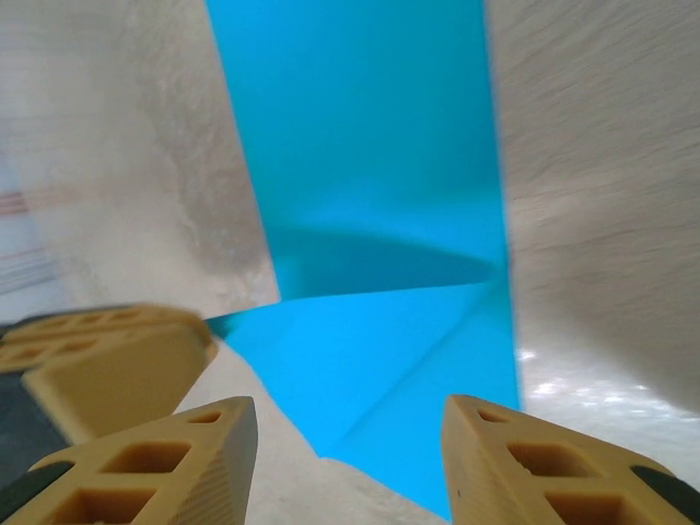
From fingertips to the teal paper at <363, 103>, what's the distance in metres?
0.082 meters
